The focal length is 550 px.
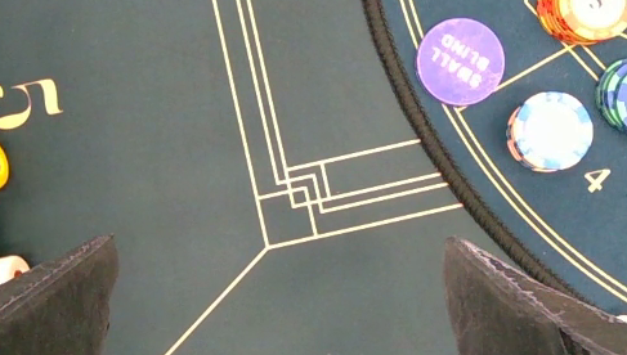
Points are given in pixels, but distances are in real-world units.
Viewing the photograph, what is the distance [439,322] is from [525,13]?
176mm

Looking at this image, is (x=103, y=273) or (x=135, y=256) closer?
(x=103, y=273)

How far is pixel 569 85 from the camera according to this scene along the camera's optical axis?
0.301 metres

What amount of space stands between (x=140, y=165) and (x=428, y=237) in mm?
164

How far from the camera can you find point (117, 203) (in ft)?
1.012

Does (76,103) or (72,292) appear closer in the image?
(72,292)

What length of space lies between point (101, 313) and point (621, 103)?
0.888 ft

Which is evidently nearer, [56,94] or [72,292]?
[72,292]

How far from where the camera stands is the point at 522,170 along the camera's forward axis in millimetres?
303

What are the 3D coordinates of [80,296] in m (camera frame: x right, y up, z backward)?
(-0.052, -0.026, -0.123)

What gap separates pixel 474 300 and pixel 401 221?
0.610 feet

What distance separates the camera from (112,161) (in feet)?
1.010

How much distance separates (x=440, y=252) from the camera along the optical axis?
0.307 meters

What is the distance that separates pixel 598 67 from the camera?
0.300 meters

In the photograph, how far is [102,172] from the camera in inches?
12.13

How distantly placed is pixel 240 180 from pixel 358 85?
0.276 feet

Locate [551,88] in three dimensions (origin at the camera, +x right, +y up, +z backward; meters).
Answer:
(0.130, 0.049, -0.301)

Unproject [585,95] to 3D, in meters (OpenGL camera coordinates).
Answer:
(0.148, 0.045, -0.301)

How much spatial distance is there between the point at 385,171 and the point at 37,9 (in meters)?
0.216

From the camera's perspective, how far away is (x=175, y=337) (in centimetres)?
31.0

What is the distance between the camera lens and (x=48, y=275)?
110 millimetres
